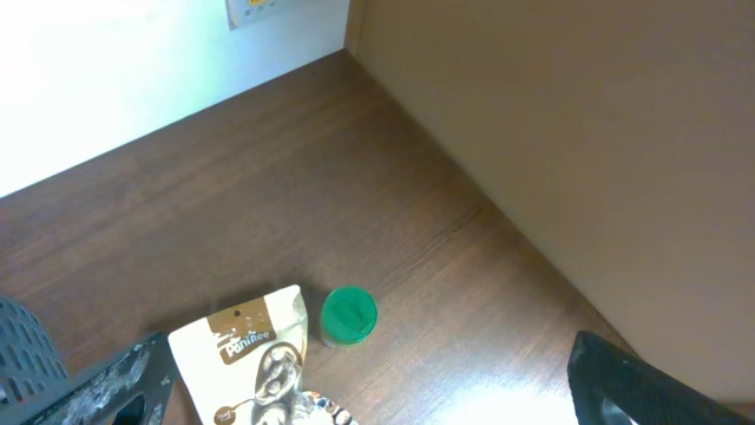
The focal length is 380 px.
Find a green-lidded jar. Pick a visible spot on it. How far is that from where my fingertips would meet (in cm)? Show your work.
Where the fingertips would meet: at (373, 352), depth: about 9.5 cm
Green-lidded jar: at (349, 307), depth: about 45.3 cm
Ahead = object depth - fingertip depth = 45.3 - 9.5 = 35.8 cm
Right of the fingertips: about -2.9 cm
Down from the fingertips: about 7.9 cm
Total distance = sqrt(ahead^2 + right^2 + down^2) = sqrt(35.8^2 + (-2.9)^2 + 7.9^2) = 36.8 cm
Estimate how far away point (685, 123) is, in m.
0.391
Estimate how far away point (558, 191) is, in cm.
55.2
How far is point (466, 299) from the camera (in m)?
0.575
